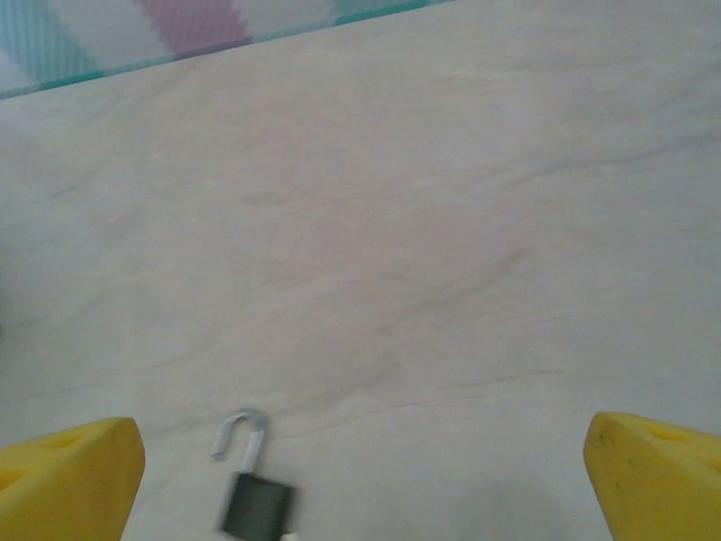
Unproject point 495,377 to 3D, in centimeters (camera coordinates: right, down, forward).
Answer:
(7.1, 5.3, 22.3)

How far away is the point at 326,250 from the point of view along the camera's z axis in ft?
0.93

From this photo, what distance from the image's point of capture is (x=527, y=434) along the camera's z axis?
0.681 ft

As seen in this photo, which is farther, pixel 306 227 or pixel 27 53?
pixel 27 53

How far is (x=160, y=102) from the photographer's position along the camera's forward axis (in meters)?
0.40

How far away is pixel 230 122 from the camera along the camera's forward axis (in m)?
0.36

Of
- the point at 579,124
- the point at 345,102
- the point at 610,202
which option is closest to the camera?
the point at 610,202

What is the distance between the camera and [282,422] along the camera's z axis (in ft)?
0.78

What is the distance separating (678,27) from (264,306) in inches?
13.15

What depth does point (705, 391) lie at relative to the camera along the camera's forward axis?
0.20m

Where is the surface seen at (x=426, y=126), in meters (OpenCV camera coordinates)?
(0.050, -0.102, 0.311)

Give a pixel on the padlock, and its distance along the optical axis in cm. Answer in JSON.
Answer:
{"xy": [256, 505], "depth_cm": 21.6}

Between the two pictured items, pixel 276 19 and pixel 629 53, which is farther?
pixel 276 19

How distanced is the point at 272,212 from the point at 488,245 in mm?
147

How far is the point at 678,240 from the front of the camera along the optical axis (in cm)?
23.2

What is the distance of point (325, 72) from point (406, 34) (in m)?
0.07

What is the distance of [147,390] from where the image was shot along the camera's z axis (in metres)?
0.27

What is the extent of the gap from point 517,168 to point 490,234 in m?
0.05
